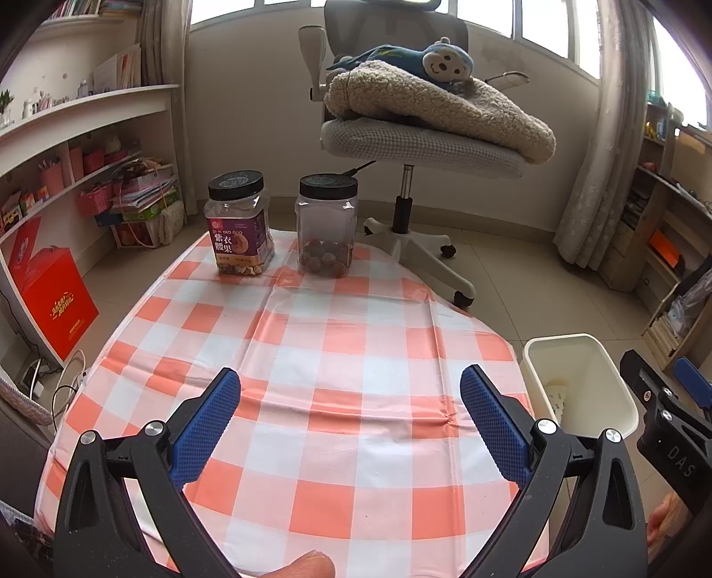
Between the spot at pixel [123, 204] and the checked tablecloth at [311, 355], which is further from where the shot was taken? spot at pixel [123, 204]
How far is the checked tablecloth at [311, 355] located from the spot at pixel [462, 207], in cm? 121.8
Estimate how far the spot at pixel [193, 178] lies from the spot at pixel [152, 240] in the physical scene. Measure in cm. 39.2
Does the gap between the lens and the spot at pixel [193, 178] exceed 200cm? nope
Find the depth of the spot at pixel [188, 233]. Measure in cm. 115.5
